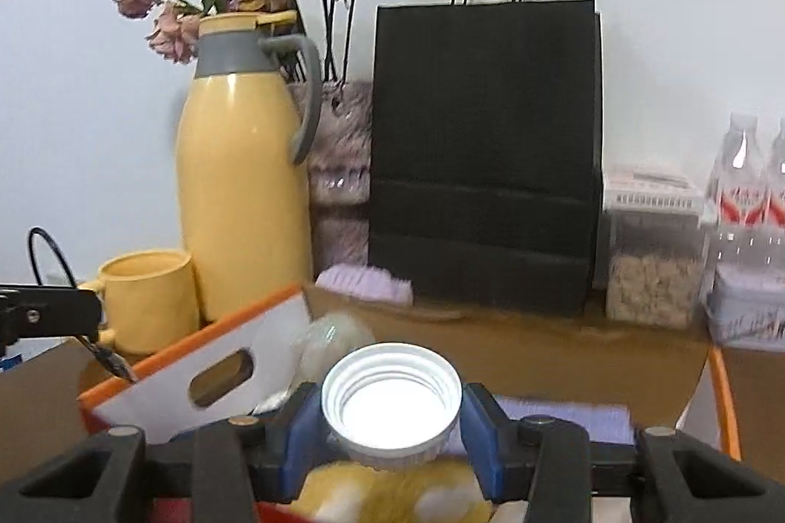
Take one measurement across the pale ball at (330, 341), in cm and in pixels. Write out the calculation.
Actual span ≈ 6.1 cm
Endpoints: (295, 369), (358, 319)
Span in the image = √((358 - 295)² + (369 - 319)²) = 80 px
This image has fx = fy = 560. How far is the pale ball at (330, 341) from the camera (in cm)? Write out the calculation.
Depth = focal length · actual span / span in the image = 560 · 6.1 / 80 = 42.7 cm
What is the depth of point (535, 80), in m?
0.52
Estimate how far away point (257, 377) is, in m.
0.39
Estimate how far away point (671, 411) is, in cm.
34.3
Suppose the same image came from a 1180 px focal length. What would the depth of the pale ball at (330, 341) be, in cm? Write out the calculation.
Depth = focal length · actual span / span in the image = 1180 · 6.1 / 80 = 90.0 cm
